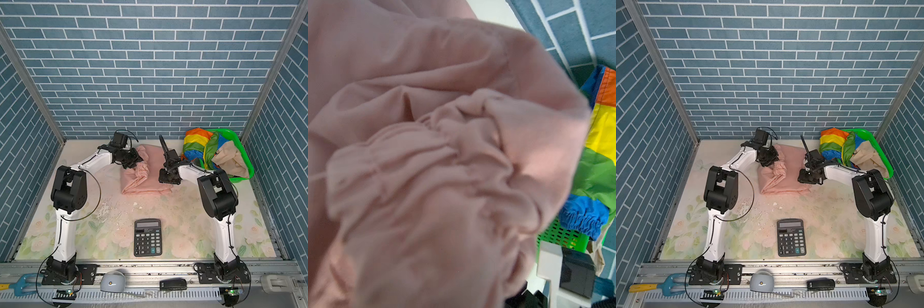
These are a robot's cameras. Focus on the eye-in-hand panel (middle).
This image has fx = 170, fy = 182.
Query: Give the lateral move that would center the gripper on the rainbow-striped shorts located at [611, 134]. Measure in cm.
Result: right by 26.6
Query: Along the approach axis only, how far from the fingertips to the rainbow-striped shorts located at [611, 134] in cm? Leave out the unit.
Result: 19.3
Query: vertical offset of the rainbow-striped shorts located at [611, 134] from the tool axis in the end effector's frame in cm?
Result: up by 1.0
